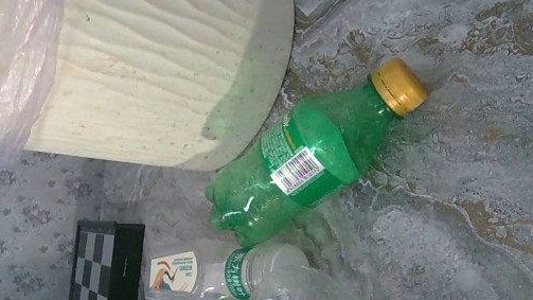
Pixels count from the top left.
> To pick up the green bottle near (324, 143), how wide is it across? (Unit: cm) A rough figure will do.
5 centimeters.
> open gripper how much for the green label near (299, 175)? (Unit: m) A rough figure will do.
0.03 meters.
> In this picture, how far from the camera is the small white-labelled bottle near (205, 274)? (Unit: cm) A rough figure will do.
31 centimeters.
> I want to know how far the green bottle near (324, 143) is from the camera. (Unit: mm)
237 millimeters.
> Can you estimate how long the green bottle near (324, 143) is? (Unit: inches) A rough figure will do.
6 inches.
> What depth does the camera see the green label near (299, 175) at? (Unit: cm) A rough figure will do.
25 centimeters.
